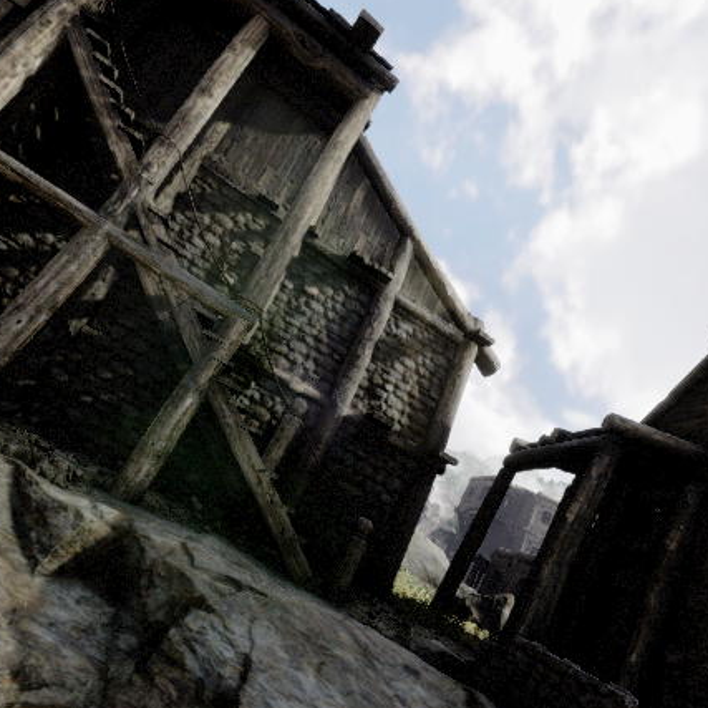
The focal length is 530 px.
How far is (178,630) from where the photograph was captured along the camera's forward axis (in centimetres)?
528

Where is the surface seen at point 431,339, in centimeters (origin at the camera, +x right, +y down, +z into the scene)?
(180, -37, 1216)

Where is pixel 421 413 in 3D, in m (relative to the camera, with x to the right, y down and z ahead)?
(1.51, 1.29, 11.72)

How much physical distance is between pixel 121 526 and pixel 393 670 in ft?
11.2

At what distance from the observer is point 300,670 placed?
5.31 metres

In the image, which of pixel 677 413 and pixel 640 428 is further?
pixel 677 413

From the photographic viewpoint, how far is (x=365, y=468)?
1096cm

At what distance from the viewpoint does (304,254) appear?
11.3m

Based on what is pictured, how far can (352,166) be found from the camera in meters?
12.0

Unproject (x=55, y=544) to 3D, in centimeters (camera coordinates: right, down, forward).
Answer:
(-288, 183, 532)

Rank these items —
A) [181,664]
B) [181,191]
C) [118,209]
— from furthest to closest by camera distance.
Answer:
[181,191]
[118,209]
[181,664]

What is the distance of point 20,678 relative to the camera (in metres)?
4.21

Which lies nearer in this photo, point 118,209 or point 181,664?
point 181,664

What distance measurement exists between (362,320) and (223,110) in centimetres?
522

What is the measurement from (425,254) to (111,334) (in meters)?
6.83

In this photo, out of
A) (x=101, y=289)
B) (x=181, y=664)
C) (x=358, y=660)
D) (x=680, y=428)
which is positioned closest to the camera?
(x=181, y=664)

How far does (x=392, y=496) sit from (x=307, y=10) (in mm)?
9434

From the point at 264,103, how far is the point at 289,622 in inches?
397

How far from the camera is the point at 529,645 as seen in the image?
681 cm

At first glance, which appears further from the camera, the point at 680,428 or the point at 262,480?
the point at 680,428

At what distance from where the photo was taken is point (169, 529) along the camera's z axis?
23.4ft

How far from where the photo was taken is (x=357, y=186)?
1202cm

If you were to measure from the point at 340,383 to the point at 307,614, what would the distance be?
5.35 m
